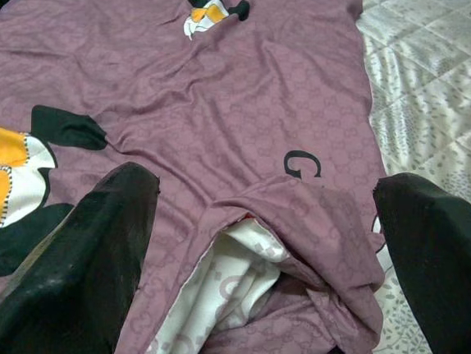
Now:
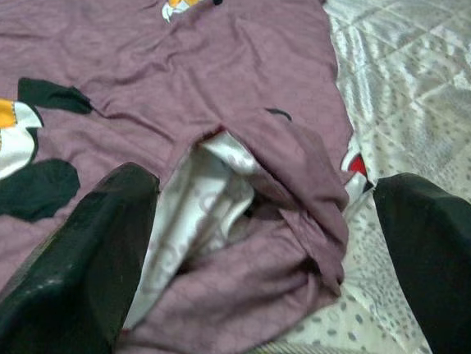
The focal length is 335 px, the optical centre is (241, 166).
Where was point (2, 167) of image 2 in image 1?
[12, 211]
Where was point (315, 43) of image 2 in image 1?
[348, 72]
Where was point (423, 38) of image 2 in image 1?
[467, 64]
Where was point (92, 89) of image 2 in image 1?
[108, 120]
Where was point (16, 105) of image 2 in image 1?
[29, 139]
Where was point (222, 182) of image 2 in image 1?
[246, 263]
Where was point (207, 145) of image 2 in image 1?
[231, 233]
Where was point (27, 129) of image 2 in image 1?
[39, 170]
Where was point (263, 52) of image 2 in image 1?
[291, 82]
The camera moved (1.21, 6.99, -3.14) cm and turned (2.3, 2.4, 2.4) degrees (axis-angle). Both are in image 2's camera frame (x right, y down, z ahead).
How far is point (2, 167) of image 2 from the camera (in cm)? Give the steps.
In image 1: (12, 211)
Lens distortion: small
With the camera's turn undone = (12, 211) rotated by (-2.3, -2.4, -2.4) degrees = (-8, 237)
Parallax in y = 237 - 167 = 70 px
Pixels from centre = 237 - 166 = 71 px
Depth = (focal length * move down - pixels from centre * move ahead) / parallax = (335 * 6.99 - 71 * (-3.14)) / 70 = (2341.65 - (-222.94)) / 70 = 2564.59 / 70 = 36.6 cm
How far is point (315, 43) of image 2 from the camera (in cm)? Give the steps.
In image 1: (348, 72)
Lens distortion: small
With the camera's turn undone = (348, 72) rotated by (-2.3, -2.4, -2.4) degrees = (328, 83)
Parallax in y = 83 - 43 = 40 px
Pixels from centre = 83 - 166 = -83 px
Depth = (focal length * move down - pixels from centre * move ahead) / parallax = (335 * 6.99 - (-83) * (-3.14)) / 40 = (2341.65 - 260.62) / 40 = 2081.03 / 40 = 52.0 cm
